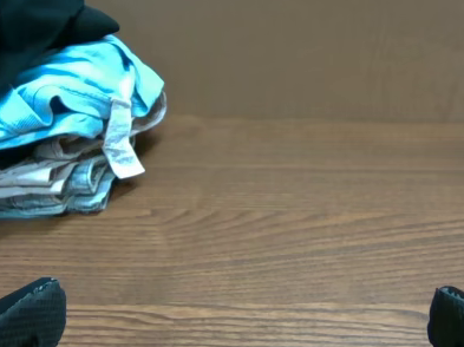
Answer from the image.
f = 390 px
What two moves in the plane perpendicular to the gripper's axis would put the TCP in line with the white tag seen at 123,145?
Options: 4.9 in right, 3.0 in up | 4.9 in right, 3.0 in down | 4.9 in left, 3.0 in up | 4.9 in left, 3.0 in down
4.9 in left, 3.0 in down

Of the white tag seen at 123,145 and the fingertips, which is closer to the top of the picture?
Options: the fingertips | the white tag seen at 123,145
the white tag seen at 123,145

